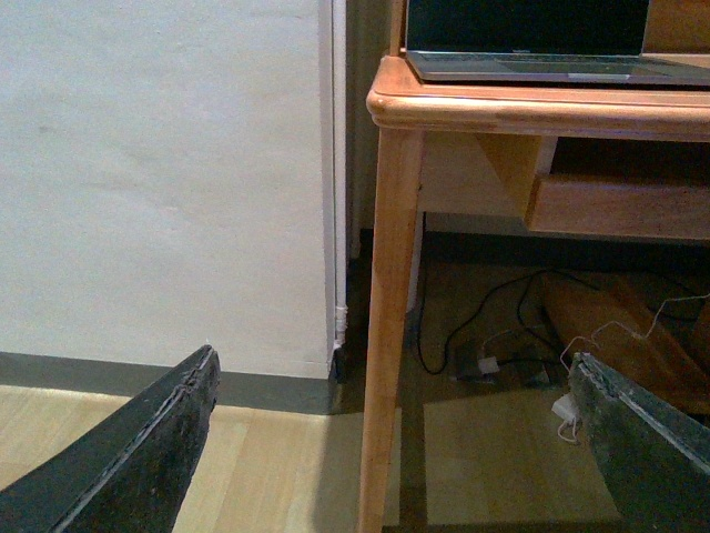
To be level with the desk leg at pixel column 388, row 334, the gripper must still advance 30.8 cm.
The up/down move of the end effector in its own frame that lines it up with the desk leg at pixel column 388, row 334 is 23.1 cm down.
